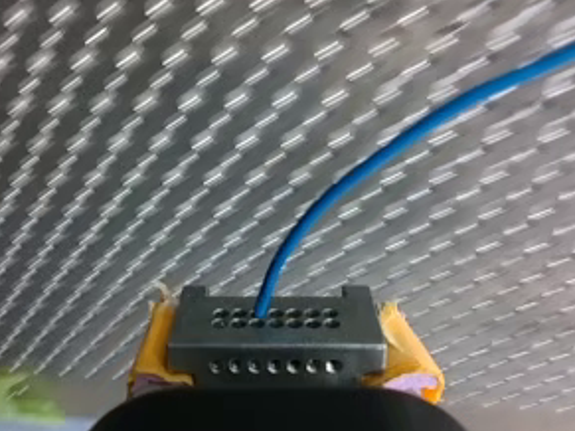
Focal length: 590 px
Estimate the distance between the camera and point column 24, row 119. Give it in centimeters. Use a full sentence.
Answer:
Point column 24, row 119 sits 26.6 centimeters from the camera.
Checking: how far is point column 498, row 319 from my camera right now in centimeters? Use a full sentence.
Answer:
The z-distance from the camera to point column 498, row 319 is 30.5 centimeters.
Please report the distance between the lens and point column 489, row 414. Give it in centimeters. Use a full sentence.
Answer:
The estimated depth of point column 489, row 414 from the camera is 36.0 centimeters.
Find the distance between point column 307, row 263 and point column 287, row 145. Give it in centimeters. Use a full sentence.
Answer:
As the crow flies, point column 307, row 263 to point column 287, row 145 is 7.1 centimeters.
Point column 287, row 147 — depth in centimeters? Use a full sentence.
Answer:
The distance from the camera to point column 287, row 147 is 25.5 centimeters.
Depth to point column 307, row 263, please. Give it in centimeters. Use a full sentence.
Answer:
Seen from the camera, point column 307, row 263 lies at a depth of 30.0 centimeters.
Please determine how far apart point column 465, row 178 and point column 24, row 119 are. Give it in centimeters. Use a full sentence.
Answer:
A string stretched from point column 465, row 178 to point column 24, row 119 would measure 19.5 centimeters.
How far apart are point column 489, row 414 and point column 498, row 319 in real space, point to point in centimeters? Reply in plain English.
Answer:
Straight-line distance, point column 489, row 414 to point column 498, row 319: 8.8 centimeters.
